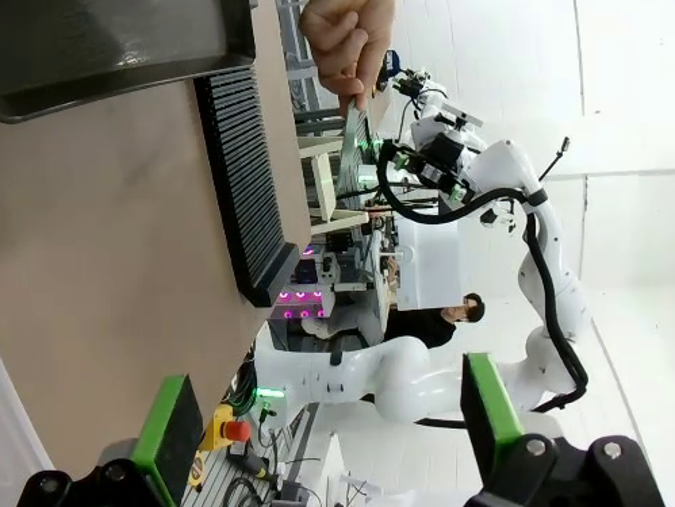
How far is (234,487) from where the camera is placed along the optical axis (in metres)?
0.949

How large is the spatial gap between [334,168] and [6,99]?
87.37 inches

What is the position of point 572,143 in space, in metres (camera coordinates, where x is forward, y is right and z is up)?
(4.112, 2.185, 0.992)

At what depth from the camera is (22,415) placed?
7.97 inches

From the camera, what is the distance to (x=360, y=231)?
2.673 m

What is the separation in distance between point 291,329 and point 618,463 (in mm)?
3402

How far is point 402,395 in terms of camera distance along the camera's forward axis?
944 mm

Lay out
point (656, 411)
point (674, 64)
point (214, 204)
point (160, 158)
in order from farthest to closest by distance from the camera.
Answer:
1. point (674, 64)
2. point (656, 411)
3. point (214, 204)
4. point (160, 158)

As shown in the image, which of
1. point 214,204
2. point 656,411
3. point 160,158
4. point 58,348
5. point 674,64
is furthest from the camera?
point 674,64

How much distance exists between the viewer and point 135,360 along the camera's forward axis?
465 millimetres

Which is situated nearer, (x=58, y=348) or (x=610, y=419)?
(x=58, y=348)

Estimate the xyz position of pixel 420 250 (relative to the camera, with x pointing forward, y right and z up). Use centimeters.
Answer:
(283.4, 48.1, 1.4)

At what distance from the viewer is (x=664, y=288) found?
4404 millimetres

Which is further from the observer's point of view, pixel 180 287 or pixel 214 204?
pixel 214 204

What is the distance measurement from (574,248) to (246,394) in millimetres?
4399

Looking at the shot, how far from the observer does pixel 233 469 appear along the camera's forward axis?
0.952 meters

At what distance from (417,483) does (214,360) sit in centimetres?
306.0

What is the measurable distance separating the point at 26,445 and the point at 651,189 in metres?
5.142

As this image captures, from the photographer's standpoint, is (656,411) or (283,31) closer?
(656,411)

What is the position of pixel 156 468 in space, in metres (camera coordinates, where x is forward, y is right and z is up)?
(0.101, -0.041, -0.050)

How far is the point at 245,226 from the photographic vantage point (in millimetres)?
713

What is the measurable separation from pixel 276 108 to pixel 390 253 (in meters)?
2.066

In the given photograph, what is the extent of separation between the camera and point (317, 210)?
2.331 metres
